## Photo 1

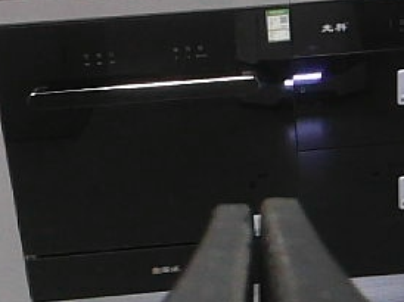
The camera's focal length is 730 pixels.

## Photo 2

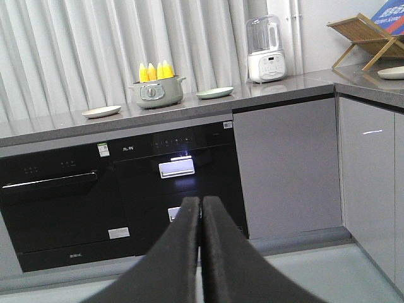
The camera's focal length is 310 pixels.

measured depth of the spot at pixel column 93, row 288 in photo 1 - 1.6 m
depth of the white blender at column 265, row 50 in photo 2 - 1.8 m
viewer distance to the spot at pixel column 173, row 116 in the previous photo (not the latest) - 1.5 m
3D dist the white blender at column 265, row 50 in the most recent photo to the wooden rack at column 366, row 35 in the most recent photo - 0.5 m
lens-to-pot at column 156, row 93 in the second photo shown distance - 1.5 m
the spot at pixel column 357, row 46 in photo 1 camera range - 1.4 m
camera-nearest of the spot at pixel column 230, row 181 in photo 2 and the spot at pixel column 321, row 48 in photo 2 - the spot at pixel column 230, row 181 in photo 2
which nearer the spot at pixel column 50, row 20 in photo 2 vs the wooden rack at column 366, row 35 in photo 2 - the wooden rack at column 366, row 35 in photo 2
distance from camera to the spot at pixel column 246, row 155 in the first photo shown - 1.5 m
